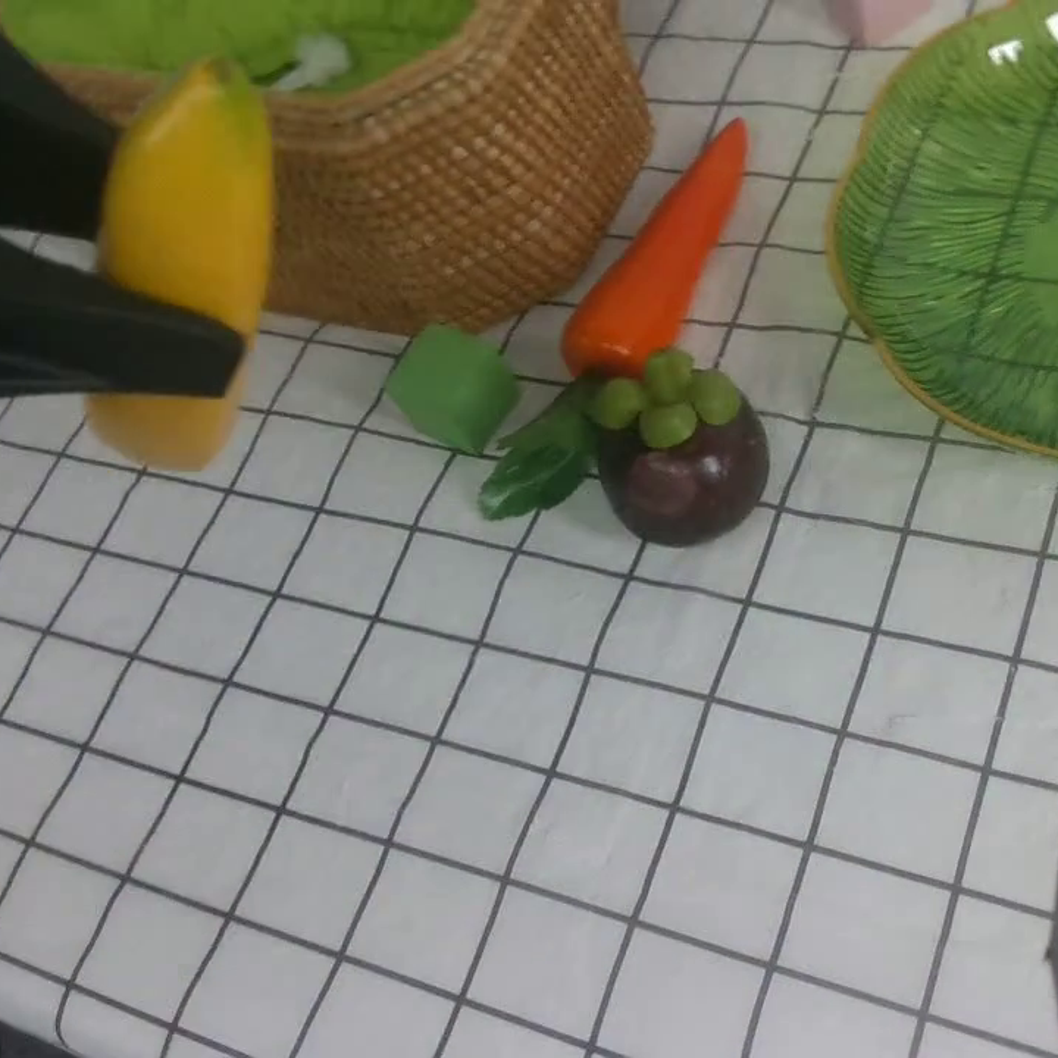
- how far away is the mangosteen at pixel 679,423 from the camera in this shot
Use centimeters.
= 45.6
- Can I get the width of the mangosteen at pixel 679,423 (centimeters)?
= 5.9
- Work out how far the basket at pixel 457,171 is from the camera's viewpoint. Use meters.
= 0.510
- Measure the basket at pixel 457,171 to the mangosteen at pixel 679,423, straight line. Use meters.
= 0.143
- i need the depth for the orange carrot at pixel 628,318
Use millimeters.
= 521
